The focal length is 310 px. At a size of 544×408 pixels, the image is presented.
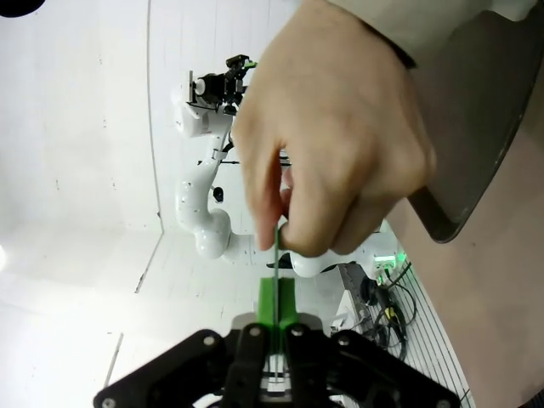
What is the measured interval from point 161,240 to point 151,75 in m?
1.72

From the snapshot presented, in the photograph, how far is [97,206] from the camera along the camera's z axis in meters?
3.04

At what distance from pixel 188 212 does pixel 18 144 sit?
10.876 ft

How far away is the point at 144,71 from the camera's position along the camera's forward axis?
239.6cm

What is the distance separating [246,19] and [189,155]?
4.507ft

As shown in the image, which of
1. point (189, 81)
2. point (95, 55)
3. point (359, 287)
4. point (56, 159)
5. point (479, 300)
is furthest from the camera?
point (56, 159)

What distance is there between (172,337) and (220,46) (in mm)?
2444

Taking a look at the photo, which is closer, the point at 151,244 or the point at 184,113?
the point at 184,113

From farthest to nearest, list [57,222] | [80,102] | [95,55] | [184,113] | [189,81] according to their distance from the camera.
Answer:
[57,222], [80,102], [95,55], [184,113], [189,81]

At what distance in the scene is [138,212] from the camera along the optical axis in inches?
121.75

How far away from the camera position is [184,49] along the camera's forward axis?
7.636 ft

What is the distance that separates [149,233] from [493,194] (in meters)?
3.31

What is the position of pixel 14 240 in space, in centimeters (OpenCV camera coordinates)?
(-314.2, 35.9, 276.1)

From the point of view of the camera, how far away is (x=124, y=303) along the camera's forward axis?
7.830 ft

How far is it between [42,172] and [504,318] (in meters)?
3.95

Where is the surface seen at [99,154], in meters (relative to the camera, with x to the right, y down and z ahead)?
(-1.778, -0.580, 2.755)

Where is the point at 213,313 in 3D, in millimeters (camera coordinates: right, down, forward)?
(-496, 872, 2467)

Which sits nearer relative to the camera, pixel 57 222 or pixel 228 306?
pixel 228 306

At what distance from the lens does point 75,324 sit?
2075 mm

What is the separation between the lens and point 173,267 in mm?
2853

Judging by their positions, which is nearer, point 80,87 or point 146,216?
point 80,87

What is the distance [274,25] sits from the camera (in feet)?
7.47

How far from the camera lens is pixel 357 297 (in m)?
1.37
